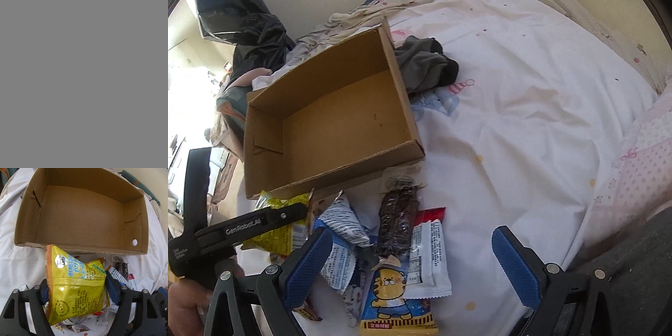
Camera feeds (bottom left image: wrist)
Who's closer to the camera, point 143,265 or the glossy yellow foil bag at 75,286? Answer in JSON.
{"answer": "glossy yellow foil bag at 75,286"}
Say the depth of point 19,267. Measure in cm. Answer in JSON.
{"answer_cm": 13.1}
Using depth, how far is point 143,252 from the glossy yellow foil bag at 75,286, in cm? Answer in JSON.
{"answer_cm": 20.3}
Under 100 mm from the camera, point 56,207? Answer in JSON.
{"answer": false}
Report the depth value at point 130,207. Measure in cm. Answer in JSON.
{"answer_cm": 20.6}
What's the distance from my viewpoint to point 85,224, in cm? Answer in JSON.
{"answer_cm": 20.1}
